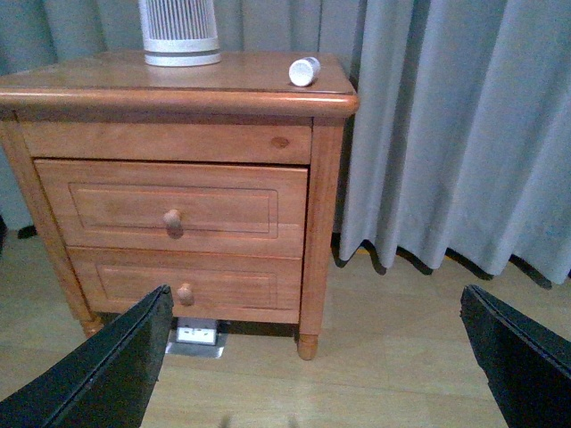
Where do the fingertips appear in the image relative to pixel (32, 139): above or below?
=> below
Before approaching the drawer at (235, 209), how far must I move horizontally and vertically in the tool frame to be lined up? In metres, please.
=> left: 0.082 m, then down: 0.177 m
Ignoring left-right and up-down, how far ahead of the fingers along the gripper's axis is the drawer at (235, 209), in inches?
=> roughly 14.8 in
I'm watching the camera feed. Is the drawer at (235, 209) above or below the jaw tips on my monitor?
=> above
